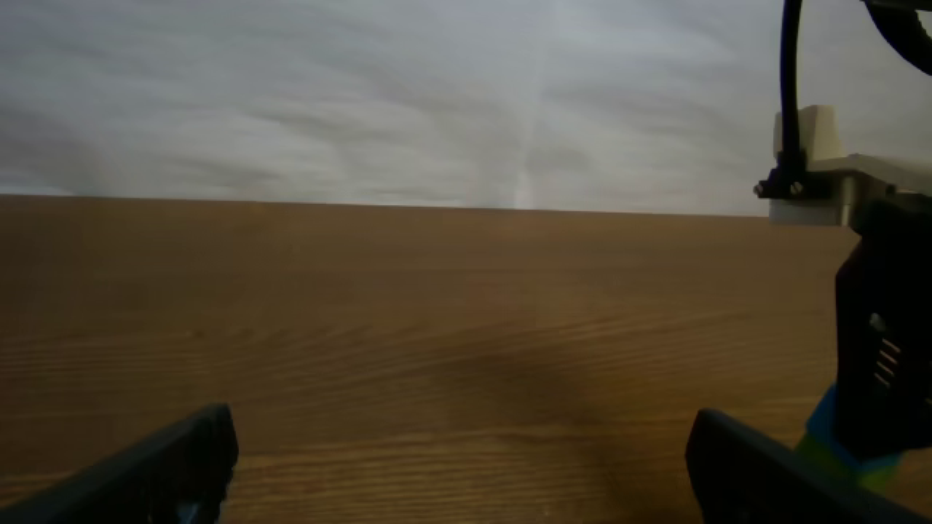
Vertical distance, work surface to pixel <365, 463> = 0 millimeters.
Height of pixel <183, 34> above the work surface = 189 millimeters.
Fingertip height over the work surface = 178 millimeters.
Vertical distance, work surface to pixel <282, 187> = 20 millimeters.
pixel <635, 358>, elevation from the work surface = 0 millimeters.
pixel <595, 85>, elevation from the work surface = 181 millimeters.
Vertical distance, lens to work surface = 256 millimeters.
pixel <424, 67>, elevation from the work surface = 181 millimeters.
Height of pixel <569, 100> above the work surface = 159 millimeters.
